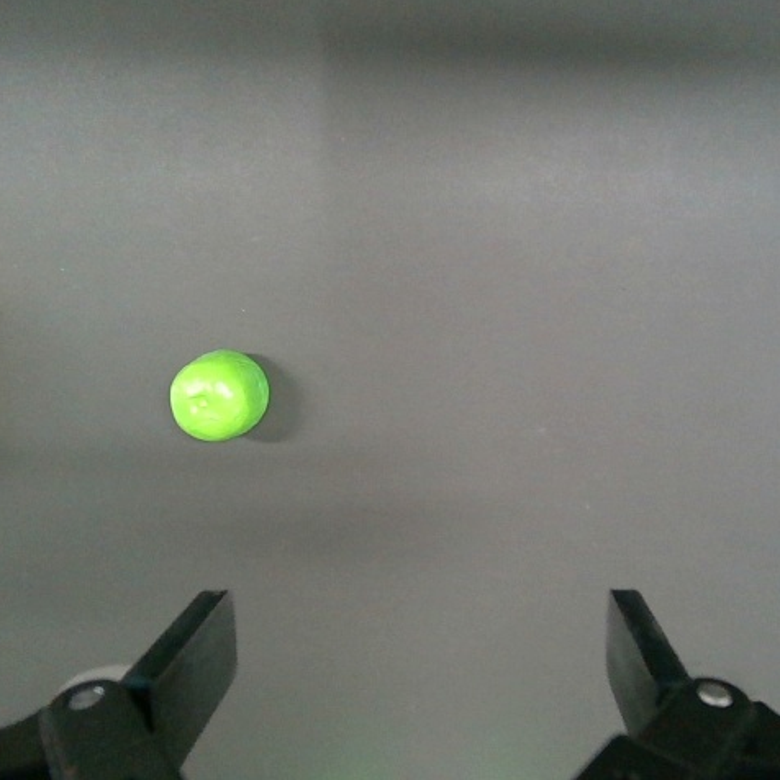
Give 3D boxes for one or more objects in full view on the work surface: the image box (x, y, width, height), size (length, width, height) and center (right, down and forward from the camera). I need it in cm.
- green apple: [170, 349, 100, 92], [6.9, 6.9, 6.7], [-14.0, 0.0, 56.3] cm

